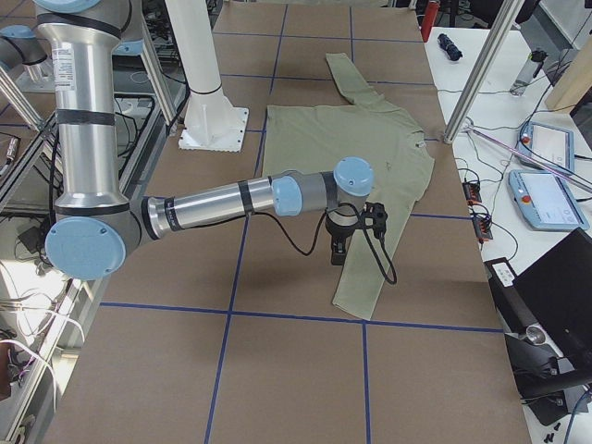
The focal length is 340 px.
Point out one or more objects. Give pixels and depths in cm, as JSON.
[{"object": "black monitor stand", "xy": [542, 377], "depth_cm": 97.4}, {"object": "folded dark blue umbrella", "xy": [450, 48], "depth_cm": 199.4}, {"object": "red cylinder tube", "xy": [429, 17], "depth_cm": 197.8}, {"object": "black laptop", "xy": [550, 299], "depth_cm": 89.7}, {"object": "aluminium frame post", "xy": [495, 38], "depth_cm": 107.4}, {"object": "clear water bottle", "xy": [527, 73], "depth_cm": 183.4}]
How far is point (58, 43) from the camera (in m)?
0.528
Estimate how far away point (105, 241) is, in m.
0.566
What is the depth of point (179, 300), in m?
1.041
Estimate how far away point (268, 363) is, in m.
0.940
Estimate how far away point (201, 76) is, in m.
1.207
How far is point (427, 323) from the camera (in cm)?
100.4
